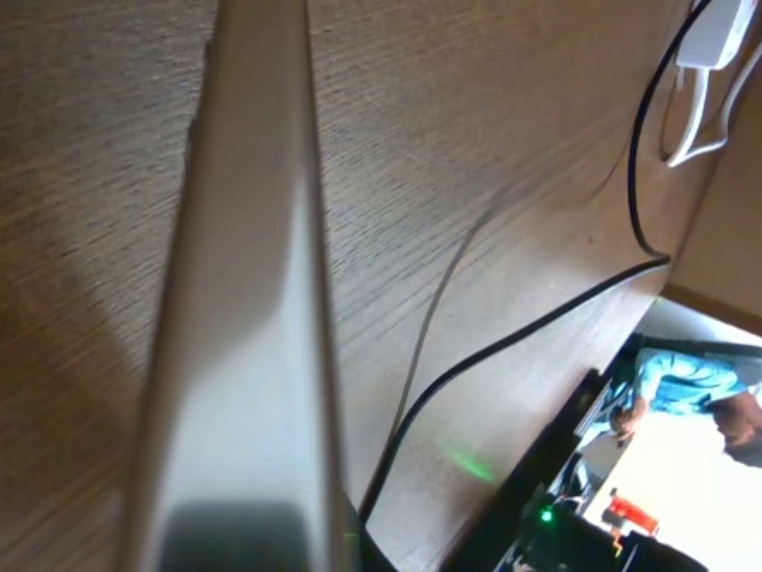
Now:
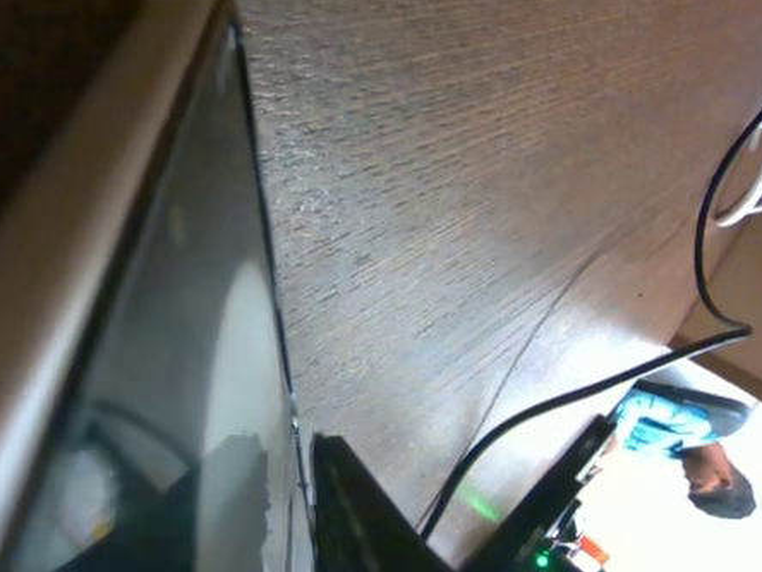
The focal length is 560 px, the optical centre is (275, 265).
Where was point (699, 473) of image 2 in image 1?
[732, 425]
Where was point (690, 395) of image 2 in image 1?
[710, 348]
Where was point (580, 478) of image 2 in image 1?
[581, 432]
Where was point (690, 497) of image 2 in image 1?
[727, 451]
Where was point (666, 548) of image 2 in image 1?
[712, 507]
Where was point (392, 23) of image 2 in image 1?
[174, 4]
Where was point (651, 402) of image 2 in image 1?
[672, 360]
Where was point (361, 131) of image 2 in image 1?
[173, 97]
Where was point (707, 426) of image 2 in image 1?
[733, 377]
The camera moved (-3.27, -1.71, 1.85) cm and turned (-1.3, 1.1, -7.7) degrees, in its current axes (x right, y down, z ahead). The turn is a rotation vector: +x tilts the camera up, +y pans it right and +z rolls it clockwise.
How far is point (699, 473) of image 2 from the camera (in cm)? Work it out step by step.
Match in image 1: (732, 425)
Lens distortion: small
With the camera's turn undone = (732, 425) rotated by (1.3, -1.1, 7.7) degrees = (687, 467)
Disparity in x = 687 - 699 = -12 px
Pixels from centre = 687 - 275 = 412 px
Depth = (focal length * move right - pixels from centre * move ahead) / disparity = (560 * (-3.27) - 412 * 1.85) / (-12) = (-1831.2 - 762.2) / (-12) = -2593.4 / (-12) = 216.1 cm
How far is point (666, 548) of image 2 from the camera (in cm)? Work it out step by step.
Match in image 1: (712, 507)
Lens distortion: small
With the camera's turn undone = (712, 507) rotated by (1.3, -1.1, 7.7) degrees = (656, 543)
Disparity in x = 656 - 666 = -10 px
Pixels from centre = 656 - 275 = 381 px
Depth = (focal length * move right - pixels from centre * move ahead) / disparity = (560 * (-3.27) - 381 * 1.85) / (-10) = (-1831.2 - 704.85) / (-10) = -2536.05 / (-10) = 253.6 cm
